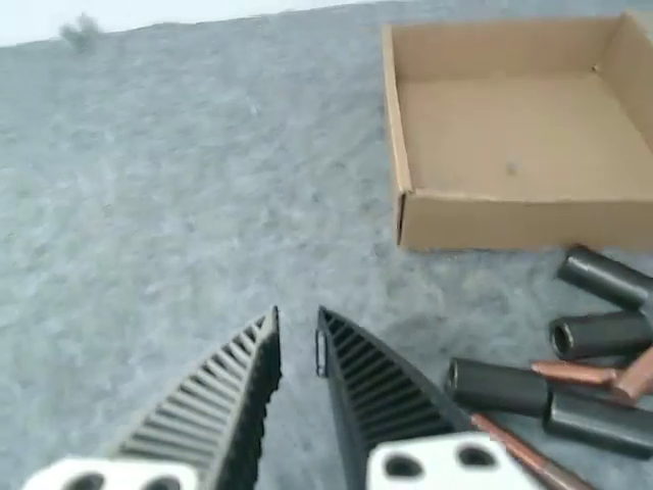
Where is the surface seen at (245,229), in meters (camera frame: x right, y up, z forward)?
(-0.039, 0.010, 0.222)

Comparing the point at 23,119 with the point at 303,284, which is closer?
the point at 303,284

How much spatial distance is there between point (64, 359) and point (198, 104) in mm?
152

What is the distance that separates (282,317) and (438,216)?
78mm

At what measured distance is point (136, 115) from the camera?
26.1 centimetres

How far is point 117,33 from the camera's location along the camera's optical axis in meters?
0.301

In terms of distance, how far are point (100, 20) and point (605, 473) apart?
371 millimetres

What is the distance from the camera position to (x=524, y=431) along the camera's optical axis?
6.46 inches

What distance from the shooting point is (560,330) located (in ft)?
0.587

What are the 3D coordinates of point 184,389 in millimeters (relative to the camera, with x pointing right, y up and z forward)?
(-28, -28, 92)

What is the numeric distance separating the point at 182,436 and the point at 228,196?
16.4 cm

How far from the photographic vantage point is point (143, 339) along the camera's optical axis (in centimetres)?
19.5

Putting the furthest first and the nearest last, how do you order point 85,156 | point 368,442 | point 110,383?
point 85,156, point 110,383, point 368,442

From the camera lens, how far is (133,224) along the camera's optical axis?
226mm

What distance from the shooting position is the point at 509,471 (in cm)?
7.1

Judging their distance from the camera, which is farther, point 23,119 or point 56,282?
point 23,119

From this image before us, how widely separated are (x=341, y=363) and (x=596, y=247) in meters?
0.157

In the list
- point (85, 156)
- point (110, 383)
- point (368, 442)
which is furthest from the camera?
point (85, 156)

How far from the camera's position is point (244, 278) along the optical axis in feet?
0.681

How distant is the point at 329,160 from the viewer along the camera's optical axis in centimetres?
24.3

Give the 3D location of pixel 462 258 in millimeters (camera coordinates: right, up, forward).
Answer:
(61, -4, 207)

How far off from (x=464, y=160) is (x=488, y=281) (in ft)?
0.249
